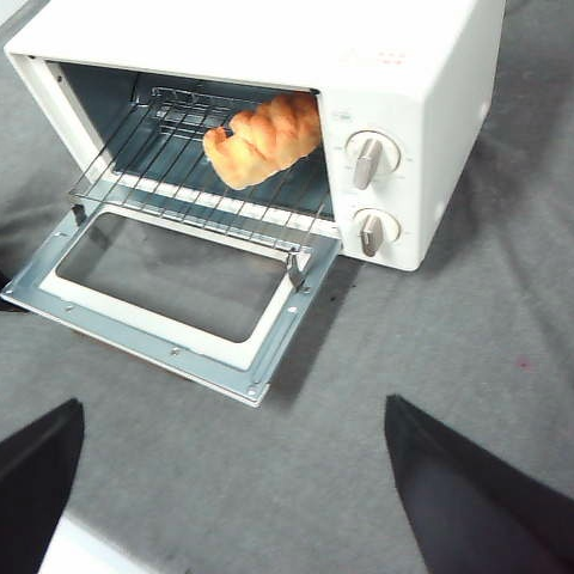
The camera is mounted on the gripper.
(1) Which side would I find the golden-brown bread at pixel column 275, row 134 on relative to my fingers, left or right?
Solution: Right.
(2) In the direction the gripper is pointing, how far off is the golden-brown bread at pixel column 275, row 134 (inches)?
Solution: 14.1 in.
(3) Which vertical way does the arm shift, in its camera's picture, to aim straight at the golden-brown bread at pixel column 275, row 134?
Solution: Up.
